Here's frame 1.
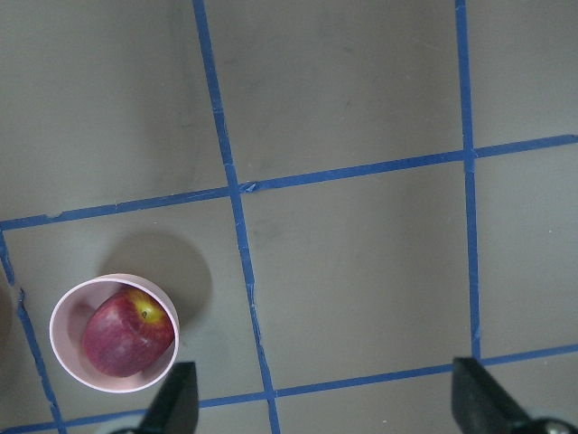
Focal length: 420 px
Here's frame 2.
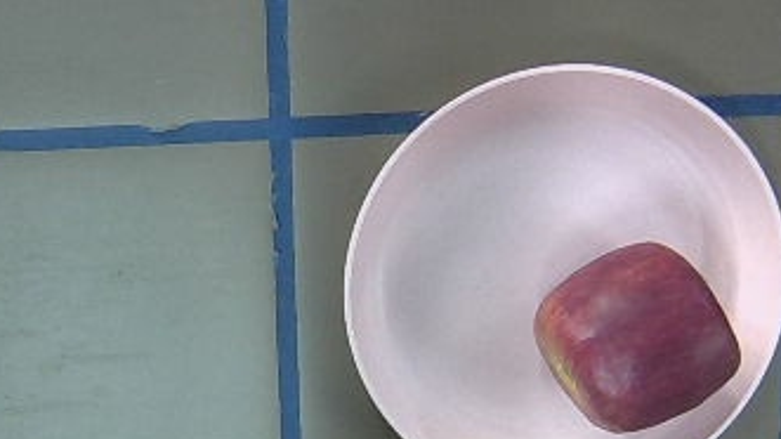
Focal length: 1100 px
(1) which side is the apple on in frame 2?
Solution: right
